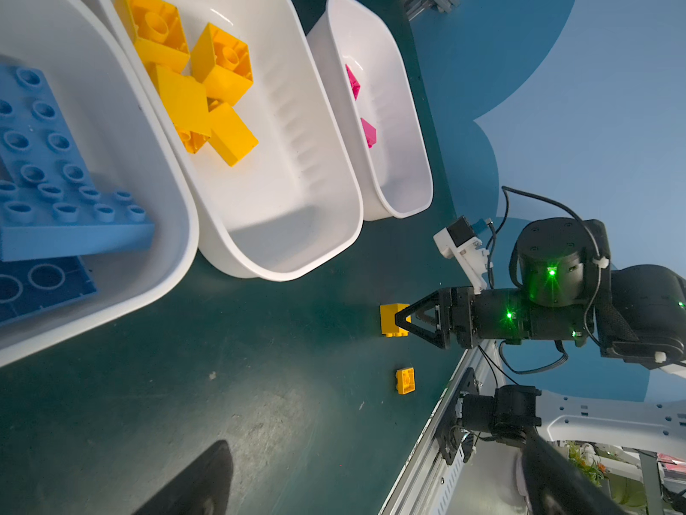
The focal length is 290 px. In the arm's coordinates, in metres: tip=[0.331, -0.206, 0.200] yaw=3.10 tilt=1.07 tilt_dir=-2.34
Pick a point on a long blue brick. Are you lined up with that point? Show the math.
Long blue brick: pixel (46, 220)
Going straight down, the gripper lands at: (171, 398)
Error right in the image ≈ -0.079 m
Error up in the image ≈ 0.089 m
Image right, in the arm's axes = (cos(yaw), sin(yaw)) = (cos(3.10), sin(3.10)) = (-0.999, 0.042)
Image up, in the arm's axes = (-sin(yaw), cos(yaw)) = (-0.042, -0.999)
Move = error right * image right + error up * image up = -0.079 * (-0.999, 0.042) + 0.089 * (-0.042, -0.999) = (0.075, -0.092) m
Goal = tip + move = (0.331, -0.206) + (0.075, -0.092) = (0.406, -0.298) m
Length of the move = sqrt(0.075^2 + (-0.092)^2) = 0.119 m
Lined up (within 0.02 m)? 0.119 >= 0.02, so no
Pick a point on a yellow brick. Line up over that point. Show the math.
Yellow brick: pixel (221, 61)
Going straight down, the gripper lands at: (171, 398)
Error right in the image ≈ -0.016 m, after correcting for the viewing angle (in raw pixels, the point is right of the landing spot)
Error up in the image ≈ 0.234 m
Image right, in the arm's axes = (cos(yaw), sin(yaw)) = (cos(3.10), sin(3.10)) = (-0.999, 0.042)
Image up, in the arm's axes = (-sin(yaw), cos(yaw)) = (-0.042, -0.999)
Move = error right * image right + error up * image up = -0.016 * (-0.999, 0.042) + 0.234 * (-0.042, -0.999) = (0.006, -0.234) m
Goal = tip + move = (0.331, -0.206) + (0.006, -0.234) = (0.337, -0.440) m
Length of the move = sqrt(0.006^2 + (-0.234)^2) = 0.234 m
Lined up before moving (within 0.02 m)? 0.234 >= 0.02, so no
